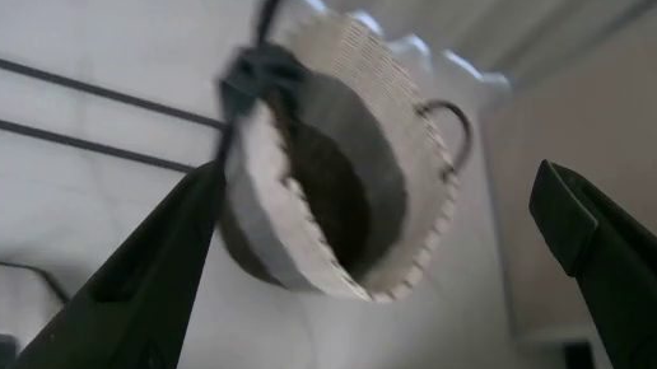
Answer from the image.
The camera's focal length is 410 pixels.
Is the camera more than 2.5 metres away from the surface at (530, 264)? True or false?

false

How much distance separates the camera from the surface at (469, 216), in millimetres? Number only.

1262

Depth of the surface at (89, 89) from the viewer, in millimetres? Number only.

976

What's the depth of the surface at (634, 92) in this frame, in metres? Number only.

1.005

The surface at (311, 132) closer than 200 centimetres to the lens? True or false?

true

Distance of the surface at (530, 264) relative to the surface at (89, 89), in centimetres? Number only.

124.8

